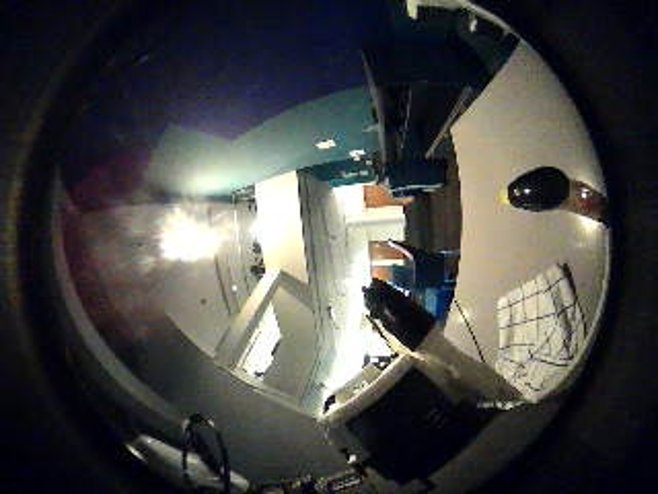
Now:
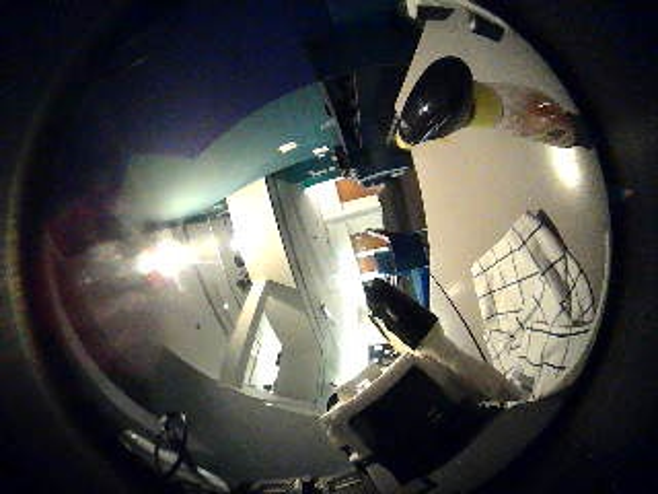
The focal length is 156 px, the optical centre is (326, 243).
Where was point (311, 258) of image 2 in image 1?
[327, 258]
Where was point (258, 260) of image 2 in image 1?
[275, 250]
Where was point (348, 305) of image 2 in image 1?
[354, 310]
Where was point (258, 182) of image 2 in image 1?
[289, 173]
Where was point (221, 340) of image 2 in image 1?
[223, 320]
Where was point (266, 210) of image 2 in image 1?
[292, 203]
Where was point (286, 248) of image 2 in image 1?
[305, 243]
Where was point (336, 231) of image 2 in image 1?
[355, 235]
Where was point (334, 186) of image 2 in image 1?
[361, 190]
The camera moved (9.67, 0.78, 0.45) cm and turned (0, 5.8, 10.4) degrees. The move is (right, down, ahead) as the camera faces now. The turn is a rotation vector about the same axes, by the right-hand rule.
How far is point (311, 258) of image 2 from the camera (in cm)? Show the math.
Match in image 1: (327, 258)
Lens distortion: small
Corrected for the turn = (327, 258) rotated by (0, -5.8, -10.4) degrees = (314, 259)
Shift in x = 314 - 311 = 3 px, too small to triangulate
Depth ≈ 457.8 cm
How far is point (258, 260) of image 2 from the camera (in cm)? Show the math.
Match in image 1: (275, 250)
Lens distortion: small
Corrected for the turn = (275, 250) rotated by (0, -5.8, -10.4) degrees = (259, 261)
Shift in x = 259 - 258 = 1 px, too small to triangulate
Depth ≈ 379.4 cm
